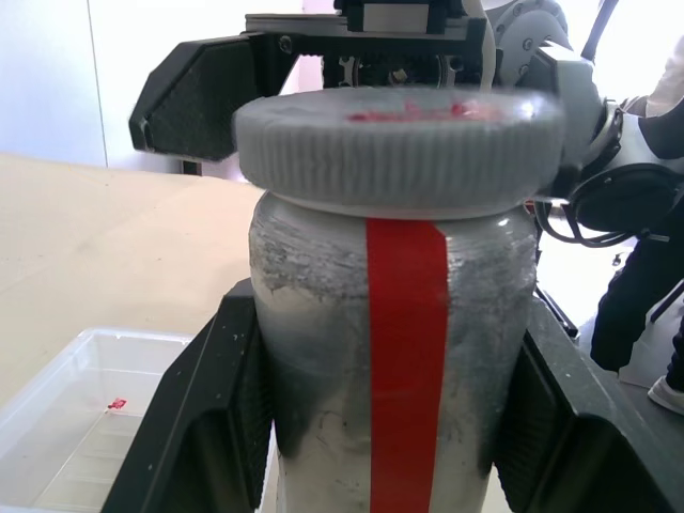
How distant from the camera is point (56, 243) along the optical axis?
415mm

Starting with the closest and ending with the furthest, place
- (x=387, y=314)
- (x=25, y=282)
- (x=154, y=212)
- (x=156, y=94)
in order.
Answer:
1. (x=387, y=314)
2. (x=156, y=94)
3. (x=25, y=282)
4. (x=154, y=212)

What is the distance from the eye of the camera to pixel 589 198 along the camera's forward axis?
29.0cm

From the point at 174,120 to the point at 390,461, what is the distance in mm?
76

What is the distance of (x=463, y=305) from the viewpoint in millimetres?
56

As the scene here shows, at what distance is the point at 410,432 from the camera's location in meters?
0.062

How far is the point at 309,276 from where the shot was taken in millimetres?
58

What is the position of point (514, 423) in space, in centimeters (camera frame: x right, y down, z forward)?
(2.8, 2.7, 6.7)

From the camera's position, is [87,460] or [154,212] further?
[154,212]

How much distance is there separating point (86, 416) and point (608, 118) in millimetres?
336

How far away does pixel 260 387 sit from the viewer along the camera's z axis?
6.9cm

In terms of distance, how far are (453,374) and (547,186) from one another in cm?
3.1

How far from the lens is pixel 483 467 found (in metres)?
0.071

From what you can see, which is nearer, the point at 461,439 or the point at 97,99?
the point at 461,439

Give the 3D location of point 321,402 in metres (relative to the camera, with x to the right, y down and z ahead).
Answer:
(-0.003, 0.022, 0.064)

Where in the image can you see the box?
[64,429]

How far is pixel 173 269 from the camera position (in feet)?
1.271
